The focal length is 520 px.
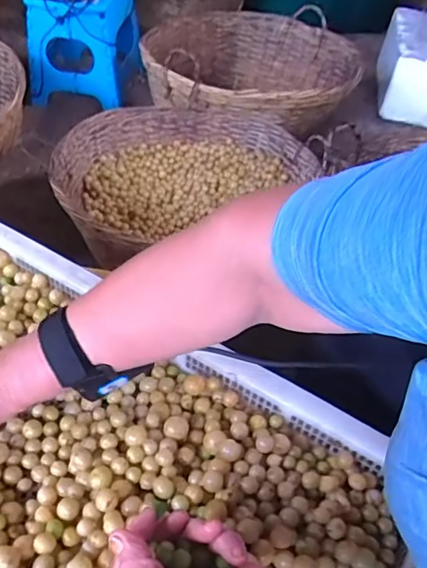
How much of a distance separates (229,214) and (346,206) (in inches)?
3.55

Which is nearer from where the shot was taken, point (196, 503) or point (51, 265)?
point (196, 503)

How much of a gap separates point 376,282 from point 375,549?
0.805ft

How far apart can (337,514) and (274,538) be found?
0.058 m

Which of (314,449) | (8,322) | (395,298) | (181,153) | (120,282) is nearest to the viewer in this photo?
(395,298)

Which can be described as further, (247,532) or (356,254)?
(247,532)

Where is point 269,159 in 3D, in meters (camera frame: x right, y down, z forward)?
(0.120, -0.258, 1.148)

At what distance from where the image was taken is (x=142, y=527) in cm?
31.1

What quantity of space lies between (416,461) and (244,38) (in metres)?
1.377

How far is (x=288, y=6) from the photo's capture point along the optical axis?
191.1 centimetres

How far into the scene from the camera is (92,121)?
1.085 meters

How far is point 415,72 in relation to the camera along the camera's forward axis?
1.422 m

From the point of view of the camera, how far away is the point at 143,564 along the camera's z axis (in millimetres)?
278

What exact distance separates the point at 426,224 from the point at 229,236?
0.453 ft

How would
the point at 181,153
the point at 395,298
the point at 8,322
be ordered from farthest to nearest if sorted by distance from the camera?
the point at 181,153 > the point at 8,322 > the point at 395,298

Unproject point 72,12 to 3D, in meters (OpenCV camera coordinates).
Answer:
(-0.314, -0.596, 1.241)

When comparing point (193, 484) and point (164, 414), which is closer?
point (193, 484)

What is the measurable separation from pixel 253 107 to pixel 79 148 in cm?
37.3

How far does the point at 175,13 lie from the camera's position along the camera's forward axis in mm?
1562

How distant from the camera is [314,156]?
1.057 meters

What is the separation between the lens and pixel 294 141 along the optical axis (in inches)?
43.40

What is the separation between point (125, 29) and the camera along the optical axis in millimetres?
1506

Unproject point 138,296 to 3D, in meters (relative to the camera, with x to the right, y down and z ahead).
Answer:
(-0.054, 0.011, 0.370)
